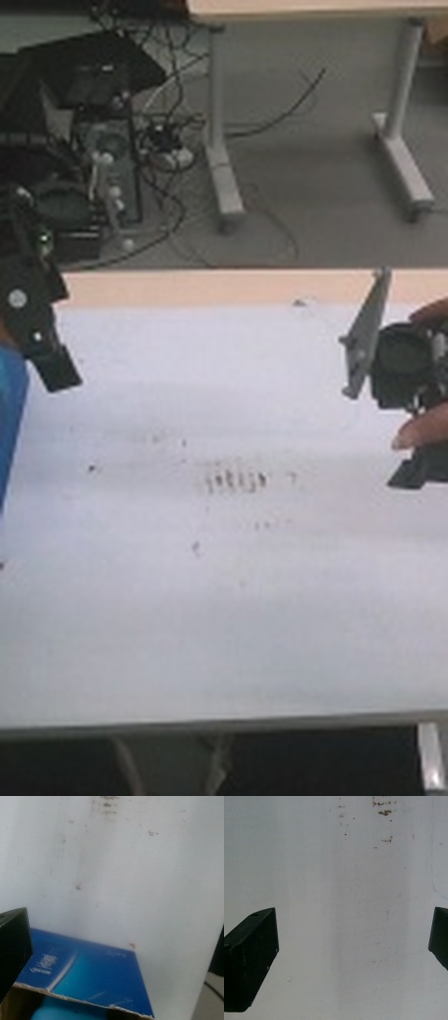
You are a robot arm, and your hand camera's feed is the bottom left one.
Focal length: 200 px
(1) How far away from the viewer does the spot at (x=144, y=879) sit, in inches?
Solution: 13.0
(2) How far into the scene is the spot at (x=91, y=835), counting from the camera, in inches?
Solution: 12.4
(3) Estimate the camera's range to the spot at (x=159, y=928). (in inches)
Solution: 13.6
